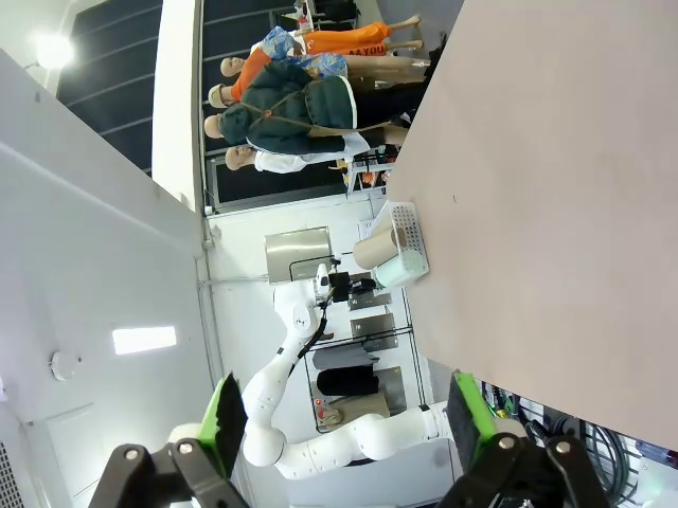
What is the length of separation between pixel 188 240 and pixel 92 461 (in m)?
2.386

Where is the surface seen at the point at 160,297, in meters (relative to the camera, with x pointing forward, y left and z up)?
(2.873, 1.481, -0.265)

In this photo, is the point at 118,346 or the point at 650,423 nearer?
the point at 650,423

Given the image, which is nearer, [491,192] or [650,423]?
[650,423]

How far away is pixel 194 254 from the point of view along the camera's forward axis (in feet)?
12.349

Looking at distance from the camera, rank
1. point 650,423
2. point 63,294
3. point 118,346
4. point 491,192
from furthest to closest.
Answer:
1. point 118,346
2. point 63,294
3. point 491,192
4. point 650,423

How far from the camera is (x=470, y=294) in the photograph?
69.4cm

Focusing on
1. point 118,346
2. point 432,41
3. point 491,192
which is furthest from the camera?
point 432,41

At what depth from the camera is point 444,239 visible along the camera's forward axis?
0.794 meters

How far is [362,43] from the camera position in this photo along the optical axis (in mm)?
2507

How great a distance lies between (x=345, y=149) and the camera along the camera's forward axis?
7.884 feet

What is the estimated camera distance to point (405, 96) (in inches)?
81.27

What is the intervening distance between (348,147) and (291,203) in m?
1.986

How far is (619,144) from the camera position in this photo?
26.7 centimetres

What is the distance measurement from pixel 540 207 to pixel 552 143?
0.085 m

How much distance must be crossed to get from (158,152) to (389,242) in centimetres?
351.3

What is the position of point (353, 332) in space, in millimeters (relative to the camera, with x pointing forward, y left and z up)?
(4091, -108, -728)

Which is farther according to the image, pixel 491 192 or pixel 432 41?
pixel 432 41

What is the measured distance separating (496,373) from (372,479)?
3.840 meters

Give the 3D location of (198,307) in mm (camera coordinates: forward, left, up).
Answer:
(3699, 1466, -429)

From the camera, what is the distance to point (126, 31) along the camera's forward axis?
352.5 cm

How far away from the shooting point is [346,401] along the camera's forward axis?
3.947 m

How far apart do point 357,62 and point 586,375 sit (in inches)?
89.85
